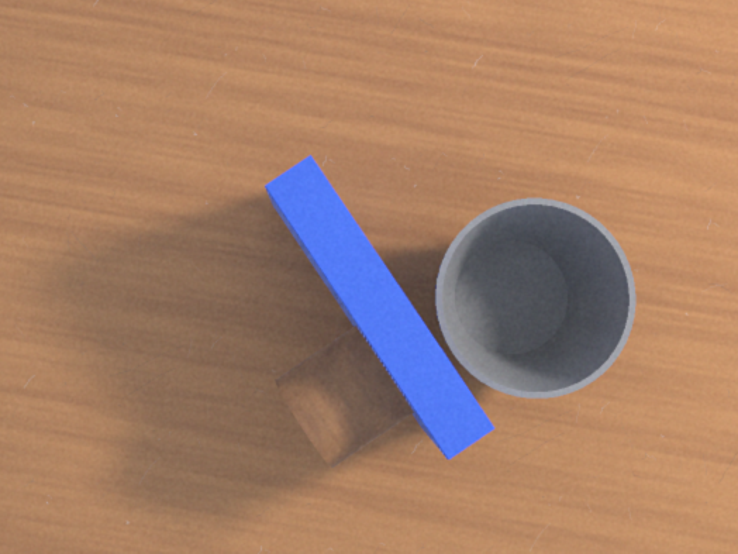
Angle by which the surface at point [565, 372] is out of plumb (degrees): 11°
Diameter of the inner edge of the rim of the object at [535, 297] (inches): 2.9 inches
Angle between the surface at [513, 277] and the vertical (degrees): 90°
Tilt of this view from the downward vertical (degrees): 3°
